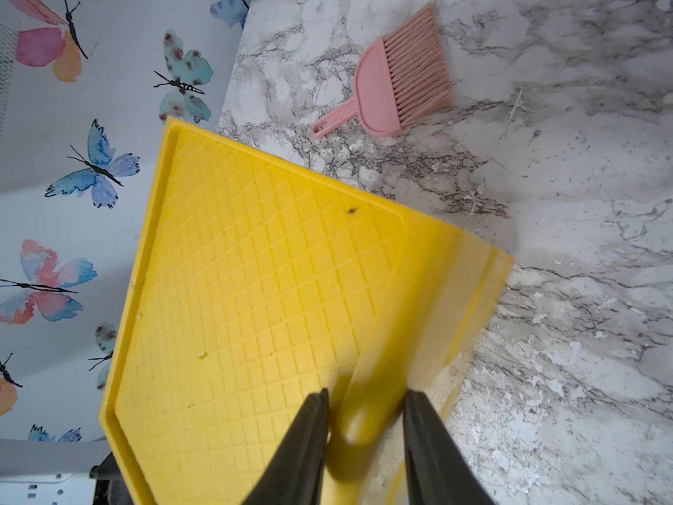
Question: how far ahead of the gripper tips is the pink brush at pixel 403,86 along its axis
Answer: 313 mm.

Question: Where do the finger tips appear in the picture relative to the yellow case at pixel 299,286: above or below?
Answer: Below.

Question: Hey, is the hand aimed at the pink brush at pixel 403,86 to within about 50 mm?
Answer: No.

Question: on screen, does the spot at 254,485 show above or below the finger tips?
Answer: Below.

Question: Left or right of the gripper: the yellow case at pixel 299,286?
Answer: Left.

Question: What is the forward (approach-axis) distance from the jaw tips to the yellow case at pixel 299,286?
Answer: 29 mm.

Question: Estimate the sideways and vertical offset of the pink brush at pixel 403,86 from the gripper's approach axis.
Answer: 49 mm right and 100 mm up.

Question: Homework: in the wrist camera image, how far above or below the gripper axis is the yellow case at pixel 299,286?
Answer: 27 mm up.

